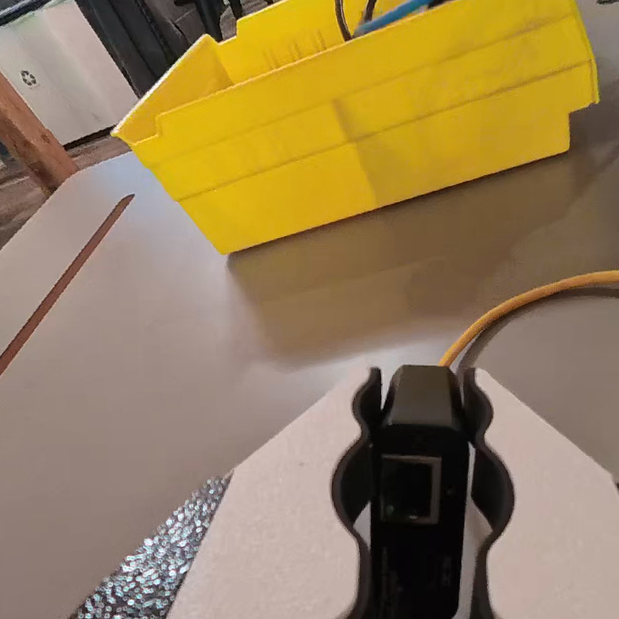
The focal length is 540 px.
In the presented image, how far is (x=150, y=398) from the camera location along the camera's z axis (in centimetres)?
35.4

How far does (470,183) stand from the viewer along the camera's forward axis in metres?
0.389

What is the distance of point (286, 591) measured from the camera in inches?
2.71

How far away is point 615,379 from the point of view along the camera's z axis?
0.677 ft

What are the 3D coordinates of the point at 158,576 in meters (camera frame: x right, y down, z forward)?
(-0.021, 0.038, 0.075)

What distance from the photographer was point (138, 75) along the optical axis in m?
2.152

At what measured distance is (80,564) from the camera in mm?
267

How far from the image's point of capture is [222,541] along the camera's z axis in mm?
80

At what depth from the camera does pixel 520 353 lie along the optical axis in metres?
0.243

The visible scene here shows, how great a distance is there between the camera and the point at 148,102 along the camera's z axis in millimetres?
455
